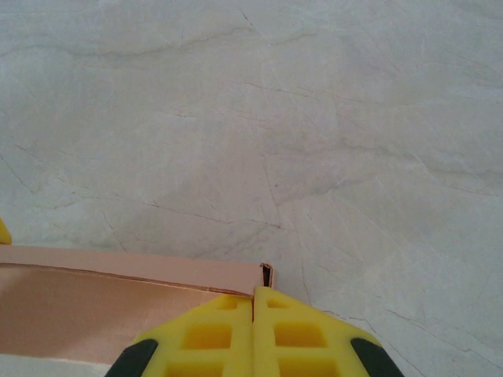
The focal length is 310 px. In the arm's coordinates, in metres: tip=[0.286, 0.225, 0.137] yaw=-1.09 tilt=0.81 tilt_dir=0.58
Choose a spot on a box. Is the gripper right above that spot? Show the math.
Box: at (75, 305)
Spot straight below the gripper: (271, 302)
Error right in the image ≈ -0.069 m
Error up in the image ≈ 0.000 m
Image right, in the arm's axes = (cos(yaw), sin(yaw)) = (cos(-1.09), sin(-1.09)) = (0.462, -0.887)
Image up, in the arm's axes = (-sin(yaw), cos(yaw)) = (0.887, 0.462)
Move = error right × image right + error up × image up = -0.069 × (0.462, -0.887) + 0.000 × (0.887, 0.462) = (-0.032, 0.061) m
Target = tip + move = (0.286, 0.225) + (-0.032, 0.061) = (0.254, 0.286) m
Distance to move = √((-0.032)² + 0.061²) = 0.069 m
Lined up (within 0.02 m)? 0.069 ≥ 0.02, so no
